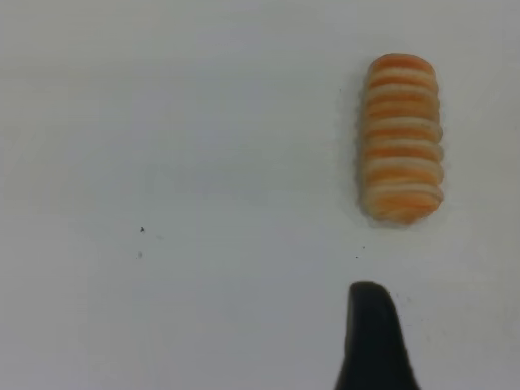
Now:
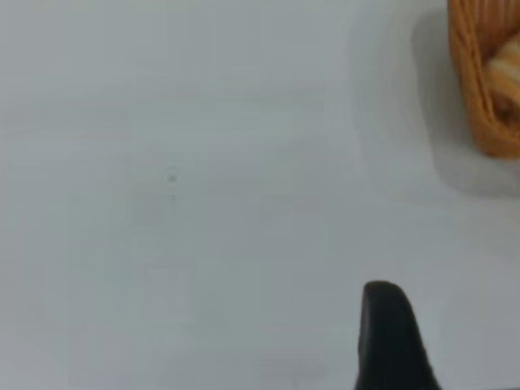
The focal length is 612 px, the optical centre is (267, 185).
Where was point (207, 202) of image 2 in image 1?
[180, 264]
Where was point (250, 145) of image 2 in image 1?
[239, 201]
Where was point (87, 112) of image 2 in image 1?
[52, 138]
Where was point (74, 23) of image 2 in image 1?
[52, 30]
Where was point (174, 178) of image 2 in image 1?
[144, 231]
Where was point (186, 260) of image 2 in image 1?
[145, 335]
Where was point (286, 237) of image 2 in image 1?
[267, 319]
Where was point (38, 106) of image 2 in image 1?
out of view
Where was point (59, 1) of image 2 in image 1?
[38, 2]
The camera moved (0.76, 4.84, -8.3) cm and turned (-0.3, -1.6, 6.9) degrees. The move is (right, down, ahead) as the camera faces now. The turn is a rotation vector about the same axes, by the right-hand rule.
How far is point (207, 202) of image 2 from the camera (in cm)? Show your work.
In image 1: (180, 264)
Lens distortion: small
Corrected for the turn = (180, 264) rotated by (0.3, 1.6, -6.9) degrees = (207, 269)
Shift in y = 269 − 202 = 67 px
Pixels from centre = 269 − 185 = 84 px
Depth = (focal length × move down − pixels from centre × move ahead) ÷ shift = (612 × 4.84 − 84 × (-8.3)) ÷ 67 = (2962.08 − (-697.2)) ÷ 67 = 3659.28 ÷ 67 = 54.6 cm
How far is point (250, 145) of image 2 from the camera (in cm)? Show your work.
In image 1: (239, 201)
Lens distortion: small
Corrected for the turn = (239, 201) rotated by (0.3, 1.6, -6.9) degrees = (258, 200)
Shift in y = 200 − 145 = 55 px
Pixels from centre = 200 − 185 = 15 px
Depth = (focal length × move down − pixels from centre × move ahead) ÷ shift = (612 × 4.84 − 15 × (-8.3)) ÷ 55 = (2962.08 − (-124.5)) ÷ 55 = 3086.58 ÷ 55 = 56.1 cm
